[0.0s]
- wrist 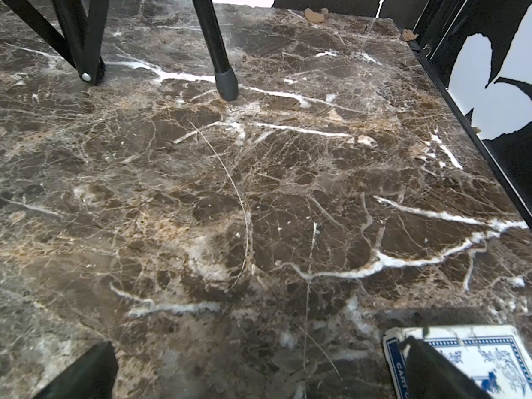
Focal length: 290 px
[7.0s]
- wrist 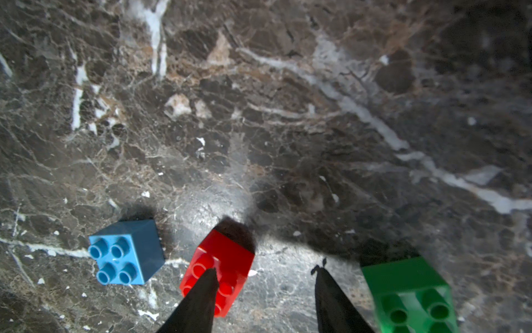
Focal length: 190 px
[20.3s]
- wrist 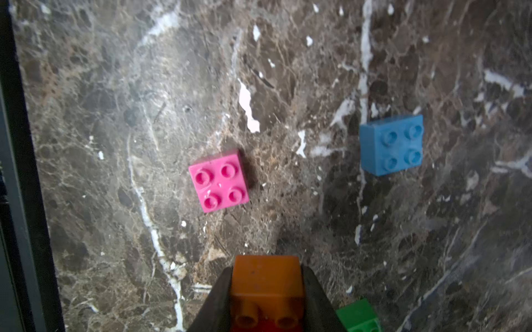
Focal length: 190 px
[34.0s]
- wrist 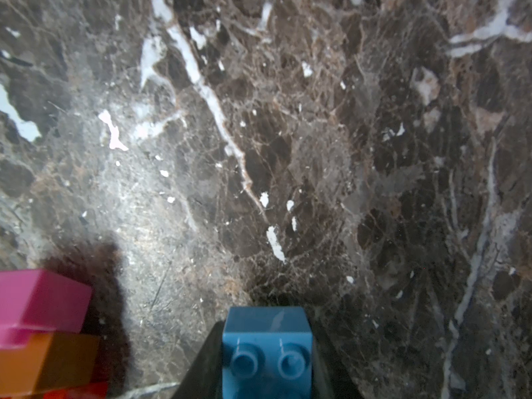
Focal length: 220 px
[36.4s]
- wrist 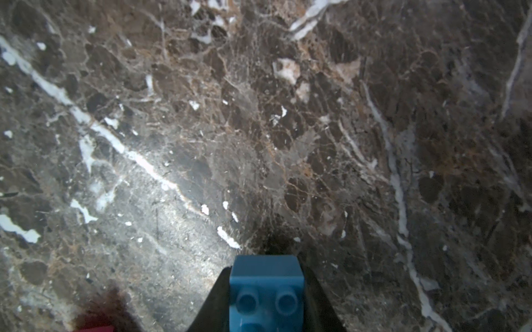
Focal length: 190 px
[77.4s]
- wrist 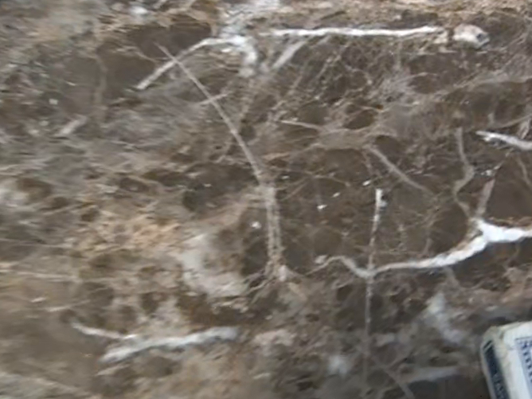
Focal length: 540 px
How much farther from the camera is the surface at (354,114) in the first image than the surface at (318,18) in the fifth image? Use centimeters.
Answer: 16.6 cm
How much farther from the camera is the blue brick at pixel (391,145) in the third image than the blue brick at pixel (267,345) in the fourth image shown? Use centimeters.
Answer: 4.3 cm
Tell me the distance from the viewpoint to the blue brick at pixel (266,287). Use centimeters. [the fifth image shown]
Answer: 7.8 cm
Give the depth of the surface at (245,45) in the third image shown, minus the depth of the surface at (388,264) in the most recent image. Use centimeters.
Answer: -9.6 cm
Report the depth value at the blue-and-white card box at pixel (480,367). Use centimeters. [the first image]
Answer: 14.8 cm
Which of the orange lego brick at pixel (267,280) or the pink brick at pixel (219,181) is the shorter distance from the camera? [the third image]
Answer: the orange lego brick
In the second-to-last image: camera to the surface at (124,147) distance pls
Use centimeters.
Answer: 11.5 cm
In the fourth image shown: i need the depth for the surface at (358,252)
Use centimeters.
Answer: 11.8 cm
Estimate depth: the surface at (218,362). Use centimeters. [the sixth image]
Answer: 19.8 cm
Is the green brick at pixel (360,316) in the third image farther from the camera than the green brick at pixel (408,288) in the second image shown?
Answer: yep
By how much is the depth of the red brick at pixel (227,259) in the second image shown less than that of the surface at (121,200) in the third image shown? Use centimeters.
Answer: 3.3 cm
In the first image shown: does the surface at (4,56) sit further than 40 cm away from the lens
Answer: nope
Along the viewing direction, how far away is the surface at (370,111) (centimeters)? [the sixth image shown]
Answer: 25.0 cm
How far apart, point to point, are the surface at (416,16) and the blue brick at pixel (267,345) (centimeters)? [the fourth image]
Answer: 14.8 cm
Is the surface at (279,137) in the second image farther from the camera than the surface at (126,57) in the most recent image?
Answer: nope
